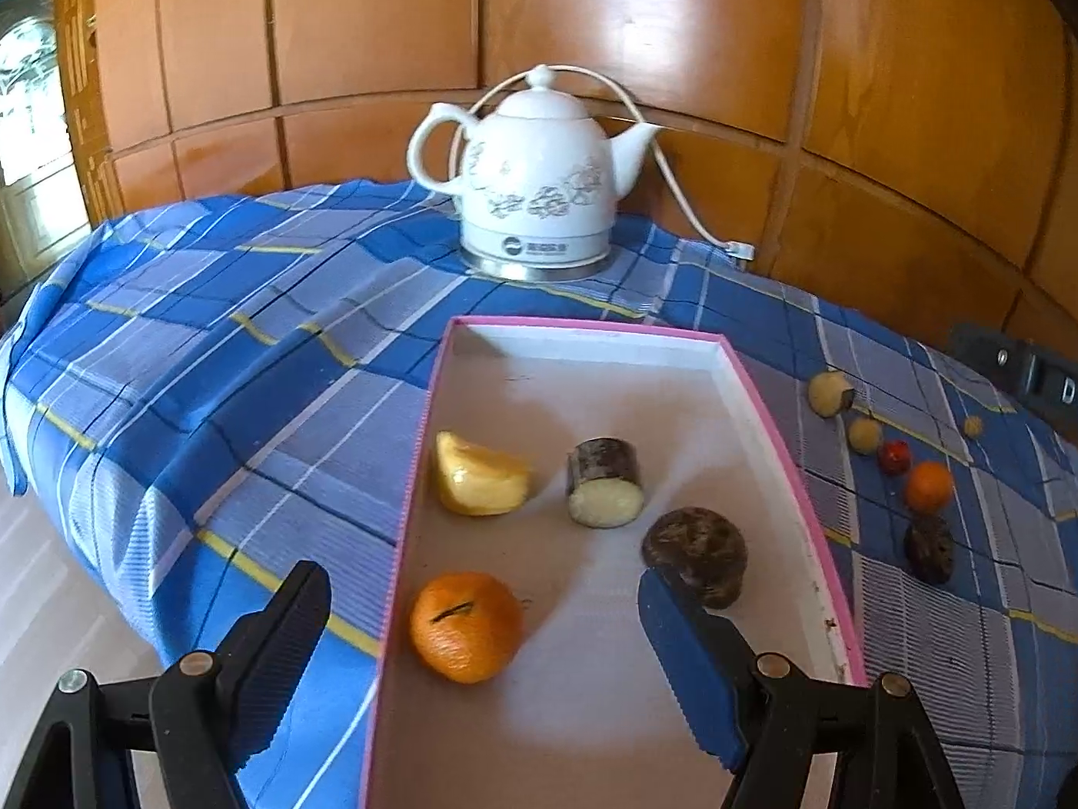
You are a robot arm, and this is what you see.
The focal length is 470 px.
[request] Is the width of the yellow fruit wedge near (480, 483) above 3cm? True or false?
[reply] true
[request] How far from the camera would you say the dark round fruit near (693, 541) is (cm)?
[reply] 18.0cm
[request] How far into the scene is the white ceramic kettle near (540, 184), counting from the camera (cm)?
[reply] 35.2cm
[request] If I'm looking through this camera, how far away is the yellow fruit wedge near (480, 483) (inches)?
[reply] 8.3in
